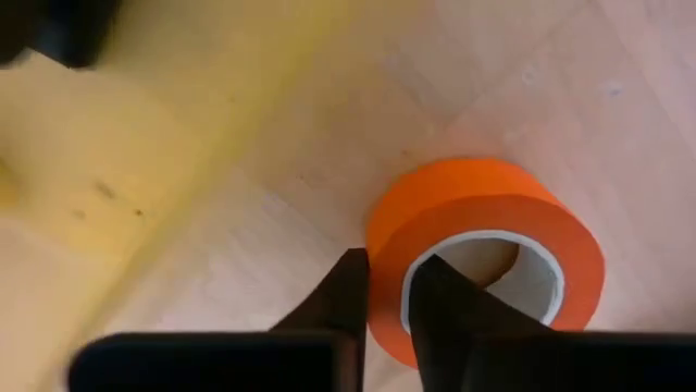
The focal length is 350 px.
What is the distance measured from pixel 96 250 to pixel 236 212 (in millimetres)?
48

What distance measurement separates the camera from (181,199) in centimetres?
10.4

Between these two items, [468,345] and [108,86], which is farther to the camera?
[108,86]

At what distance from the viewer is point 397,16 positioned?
0.275 ft

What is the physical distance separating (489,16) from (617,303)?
0.367ft

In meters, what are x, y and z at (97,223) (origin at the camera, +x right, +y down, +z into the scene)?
(-0.077, 0.008, 0.106)

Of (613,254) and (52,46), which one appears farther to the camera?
(613,254)

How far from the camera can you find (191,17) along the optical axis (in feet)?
0.27

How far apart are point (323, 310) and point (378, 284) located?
0.03m

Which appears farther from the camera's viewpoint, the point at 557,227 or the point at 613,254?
the point at 613,254

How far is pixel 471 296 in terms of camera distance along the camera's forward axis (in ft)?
0.23

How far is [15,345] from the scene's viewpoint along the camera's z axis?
128mm

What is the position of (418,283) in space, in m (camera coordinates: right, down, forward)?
(0.016, 0.020, 0.084)

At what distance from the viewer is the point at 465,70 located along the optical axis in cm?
9.0

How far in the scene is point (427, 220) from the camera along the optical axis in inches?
3.37

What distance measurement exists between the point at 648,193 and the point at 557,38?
59 millimetres

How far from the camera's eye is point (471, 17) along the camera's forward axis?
84 mm

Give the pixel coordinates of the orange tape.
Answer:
(486,249)
